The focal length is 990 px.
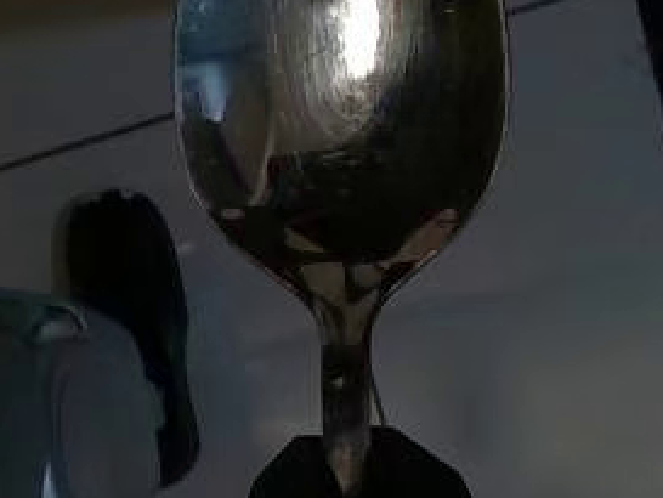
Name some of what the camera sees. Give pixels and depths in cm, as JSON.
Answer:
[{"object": "polished silver metal spoon", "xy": [341, 37], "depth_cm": 11.0}]

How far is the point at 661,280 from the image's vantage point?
2.091 feet

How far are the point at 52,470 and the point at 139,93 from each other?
1.293 feet

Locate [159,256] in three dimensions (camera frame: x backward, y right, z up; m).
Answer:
(-0.635, -0.111, -0.005)

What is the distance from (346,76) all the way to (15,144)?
1.842 ft

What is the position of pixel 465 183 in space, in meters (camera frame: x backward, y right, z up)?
(-0.113, 0.015, 0.007)

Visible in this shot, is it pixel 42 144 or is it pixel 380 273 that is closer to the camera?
pixel 380 273

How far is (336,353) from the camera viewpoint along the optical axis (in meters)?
0.112

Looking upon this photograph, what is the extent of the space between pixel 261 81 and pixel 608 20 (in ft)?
1.844

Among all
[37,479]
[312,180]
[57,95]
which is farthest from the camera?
[57,95]

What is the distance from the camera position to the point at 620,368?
25.18 inches

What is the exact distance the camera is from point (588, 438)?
64.1 centimetres

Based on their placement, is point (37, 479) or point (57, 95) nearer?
point (37, 479)

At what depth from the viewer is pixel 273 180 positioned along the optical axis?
0.368 feet

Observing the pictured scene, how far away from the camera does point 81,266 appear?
0.635 m

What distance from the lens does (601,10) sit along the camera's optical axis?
2.077ft

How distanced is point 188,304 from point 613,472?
0.294 meters

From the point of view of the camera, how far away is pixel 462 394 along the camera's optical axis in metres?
0.639
